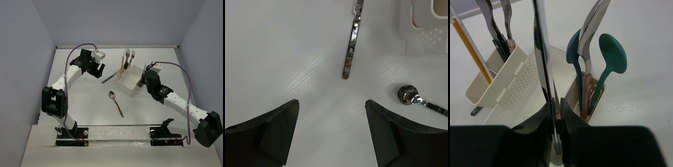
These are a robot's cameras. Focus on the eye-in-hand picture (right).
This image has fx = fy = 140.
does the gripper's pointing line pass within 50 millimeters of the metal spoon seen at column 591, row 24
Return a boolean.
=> false
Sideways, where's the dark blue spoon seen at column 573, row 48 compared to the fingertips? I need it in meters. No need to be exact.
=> right 0.02
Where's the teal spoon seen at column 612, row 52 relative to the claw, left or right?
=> right
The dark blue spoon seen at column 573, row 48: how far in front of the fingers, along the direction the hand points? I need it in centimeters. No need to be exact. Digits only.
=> 5
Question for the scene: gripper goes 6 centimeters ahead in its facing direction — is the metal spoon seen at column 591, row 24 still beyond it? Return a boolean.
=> false
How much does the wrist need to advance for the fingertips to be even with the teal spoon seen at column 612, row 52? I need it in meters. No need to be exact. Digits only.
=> 0.03
